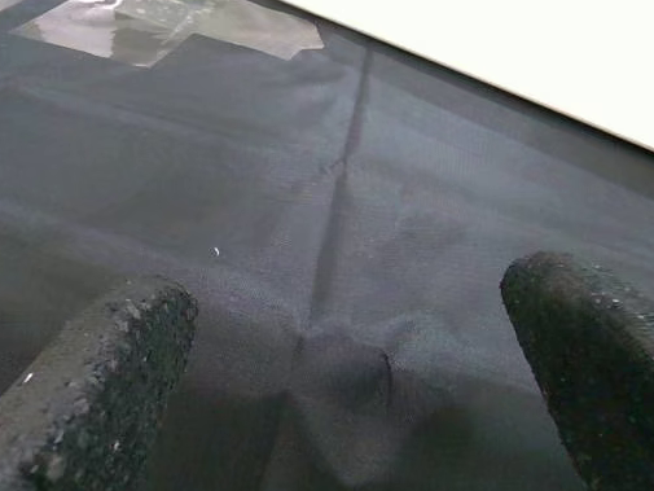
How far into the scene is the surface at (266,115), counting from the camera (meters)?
0.216 meters.
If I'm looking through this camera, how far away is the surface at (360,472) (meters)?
0.136 meters.
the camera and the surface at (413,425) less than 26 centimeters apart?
Yes.
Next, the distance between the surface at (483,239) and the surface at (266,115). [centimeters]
9.9 centimeters.
